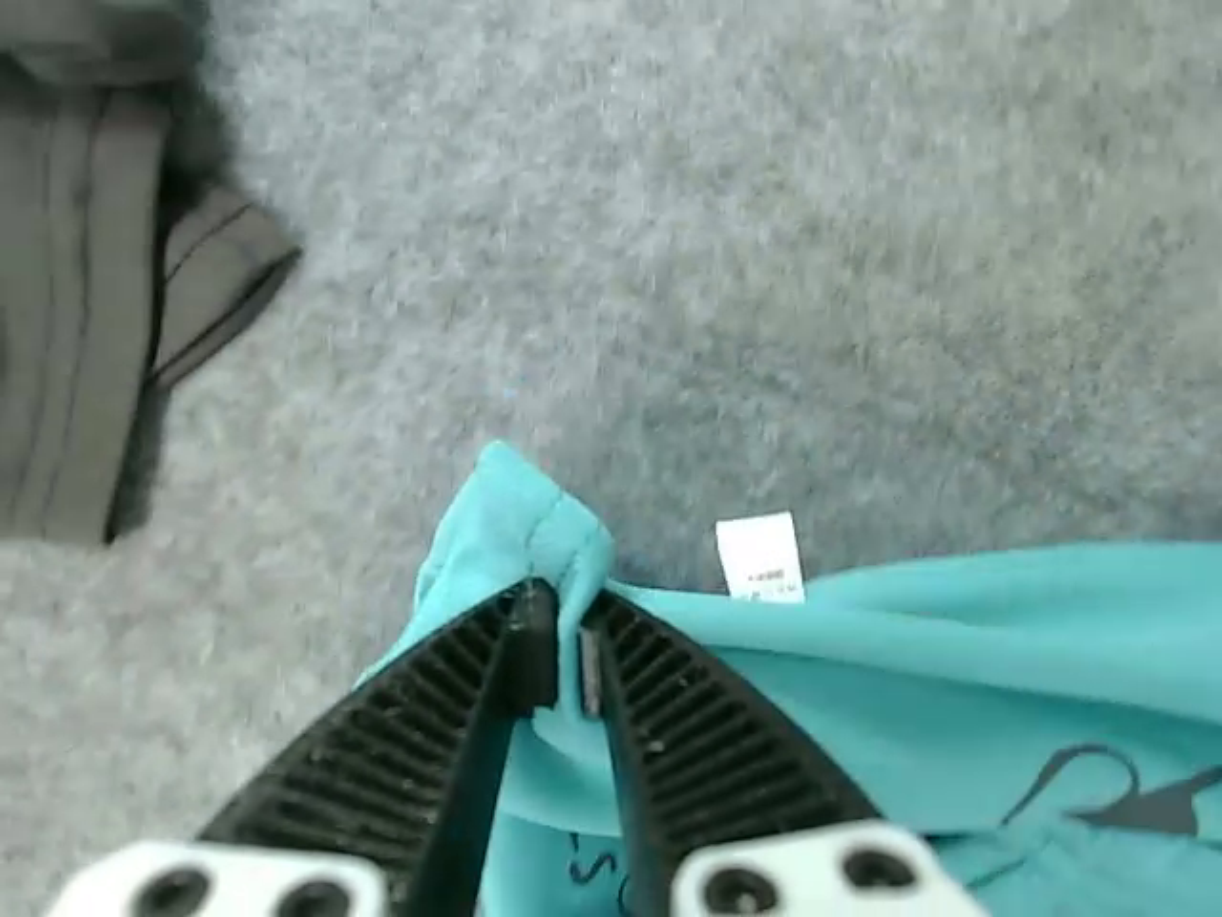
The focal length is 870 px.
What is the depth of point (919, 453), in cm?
18.6
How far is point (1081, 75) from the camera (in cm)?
17.0
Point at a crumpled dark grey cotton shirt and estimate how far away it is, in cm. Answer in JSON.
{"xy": [77, 268], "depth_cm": 16.1}
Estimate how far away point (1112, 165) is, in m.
0.174
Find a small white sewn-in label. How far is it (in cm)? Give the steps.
Pixel: (762, 554)
Endpoints: (721, 567), (797, 556)
Size in pixels = sqrt((797 - 721)^2 + (567 - 556)^2) = 77 px
True size: about 1.7 cm
Depth = focal length * true size / size in pixels = 870 * 1.7 / 77 = 19.2 cm
